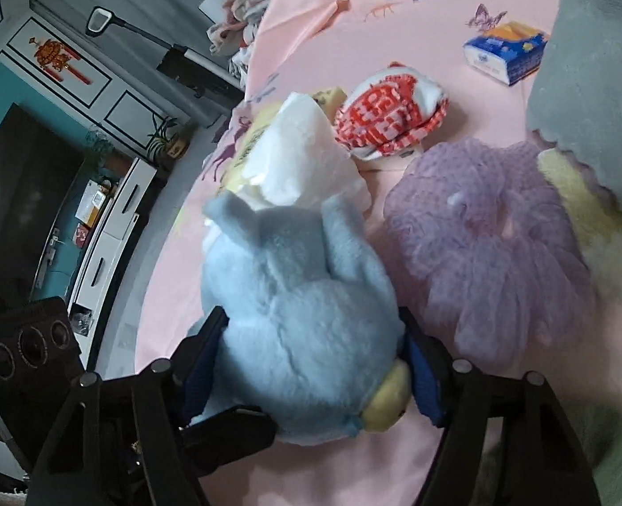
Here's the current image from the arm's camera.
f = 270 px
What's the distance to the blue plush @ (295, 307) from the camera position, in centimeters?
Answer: Its depth is about 8.4 centimeters.
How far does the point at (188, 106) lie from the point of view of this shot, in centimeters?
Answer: I'd estimate 171.4 centimeters.
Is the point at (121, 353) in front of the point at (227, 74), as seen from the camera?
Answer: No.
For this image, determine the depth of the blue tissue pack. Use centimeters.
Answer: It's roughly 11.9 centimeters from the lens.
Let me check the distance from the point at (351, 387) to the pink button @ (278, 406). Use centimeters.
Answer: I can't spot any pink button.
